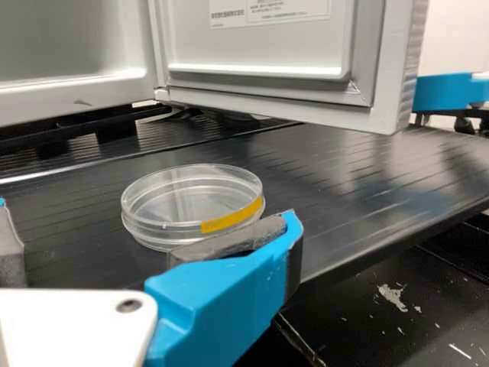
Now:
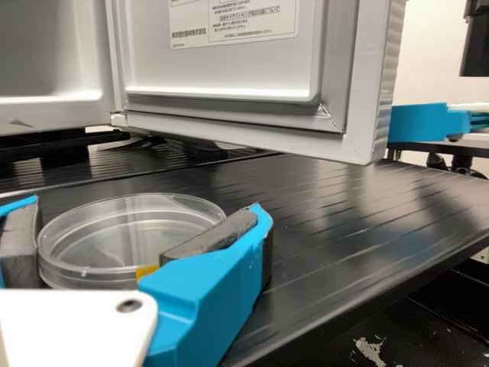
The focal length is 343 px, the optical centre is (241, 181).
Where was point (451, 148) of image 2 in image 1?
[477, 112]
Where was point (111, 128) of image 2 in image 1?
[155, 102]
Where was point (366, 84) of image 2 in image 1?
[392, 63]
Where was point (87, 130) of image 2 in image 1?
[134, 105]
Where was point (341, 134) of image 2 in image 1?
[368, 107]
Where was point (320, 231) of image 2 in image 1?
[349, 192]
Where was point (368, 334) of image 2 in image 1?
[390, 281]
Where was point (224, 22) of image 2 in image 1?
[261, 4]
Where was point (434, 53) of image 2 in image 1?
[469, 9]
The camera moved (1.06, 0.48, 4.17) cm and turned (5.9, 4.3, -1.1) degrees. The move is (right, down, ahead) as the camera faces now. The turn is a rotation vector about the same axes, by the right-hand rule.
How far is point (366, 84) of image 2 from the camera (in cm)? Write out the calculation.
In image 1: (392, 63)
Lens distortion: small
Without the rotation = (392, 63) rotated by (-5.9, -4.3, 1.1) degrees = (360, 107)
Disparity in y = 107 - 84 = 23 px
Pixels from centre = 107 - 181 = -74 px
Depth = (focal length * move down - pixels from centre * move ahead) / disparity = (343 * 0.48 - (-74) * 4.17) / 23 = (164.64 - (-308.58)) / 23 = 473.22 / 23 = 20.6 cm
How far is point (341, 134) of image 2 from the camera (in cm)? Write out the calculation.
In image 1: (368, 107)
Lens distortion: small
Without the rotation = (368, 107) rotated by (-5.9, -4.3, 1.1) degrees = (339, 147)
Disparity in y = 147 - 134 = 13 px
Pixels from centre = 147 - 181 = -34 px
Depth = (focal length * move down - pixels from centre * move ahead) / disparity = (343 * 0.48 - (-34) * 4.17) / 13 = (164.64 - (-141.78)) / 13 = 306.42 / 13 = 23.6 cm
